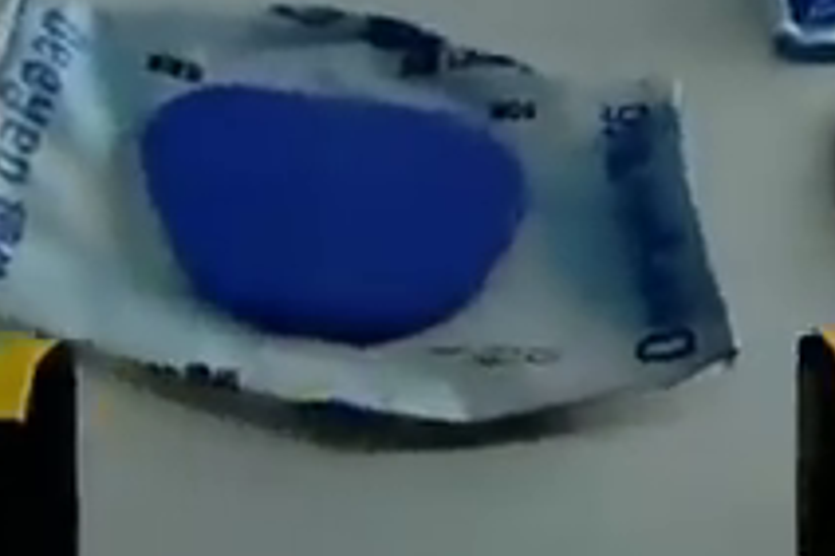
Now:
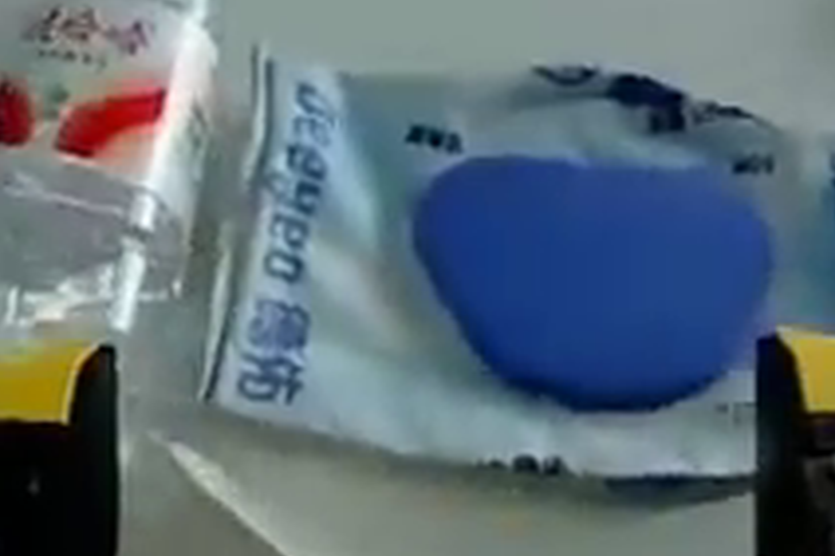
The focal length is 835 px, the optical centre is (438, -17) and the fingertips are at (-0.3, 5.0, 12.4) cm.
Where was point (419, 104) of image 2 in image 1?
[161, 36]
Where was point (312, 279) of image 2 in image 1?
[36, 182]
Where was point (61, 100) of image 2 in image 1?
out of view
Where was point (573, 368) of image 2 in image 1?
[281, 294]
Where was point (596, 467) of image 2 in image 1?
[271, 386]
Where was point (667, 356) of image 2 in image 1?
[390, 293]
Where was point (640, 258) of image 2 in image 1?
[373, 193]
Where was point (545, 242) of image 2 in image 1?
[270, 170]
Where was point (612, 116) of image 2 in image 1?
[364, 58]
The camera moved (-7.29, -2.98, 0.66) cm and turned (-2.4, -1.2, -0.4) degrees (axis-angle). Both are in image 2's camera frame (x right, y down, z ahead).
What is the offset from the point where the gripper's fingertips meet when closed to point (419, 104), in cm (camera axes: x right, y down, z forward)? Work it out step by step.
Match in image 1: (161, 36)
Lens distortion: small
With the camera's turn undone = (161, 36) rotated by (2.4, 1.2, 0.4) degrees = (181, -1)
Disparity in x = 181 - 419 = -238 px
Pixels from centre = 181 - 438 = -257 px
Depth = (focal length * move right - pixels from centre * move ahead) / disparity = (835 * (-7.29) - (-257) * 0.66) / (-238) = (-6087.15 - (-169.62)) / (-238) = -5917.53 / (-238) = 24.9 cm
Right of the camera = (x - centre x) * depth / focal length = (419 - 438) * 24.9 / 835 = -0.6 cm
Down from the camera = (y - centre y) * depth / focal length = (104 - (-17)) * 24.9 / 835 = 3.6 cm
From the fingertips = (right, down, depth) - fingertips = (-0.6, 3.6, 24.9) - (-0.3, 5.0, 12.4) = (-0.3, -1.4, 12.5) cm
Between the fingers? no
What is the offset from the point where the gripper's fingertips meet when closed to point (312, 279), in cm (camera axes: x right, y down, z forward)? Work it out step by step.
Match in image 1: (36, 182)
Lens distortion: too large to triangulate
Depth by eye: about 19.9 cm
Right of the camera: about -3.2 cm
Down from the camera: about 7.5 cm
From the fingertips = (right, down, depth) - fingertips = (-3.2, 7.5, 19.9) - (-0.3, 5.0, 12.4) = (-2.9, 2.5, 7.5) cm
Between the fingers? no
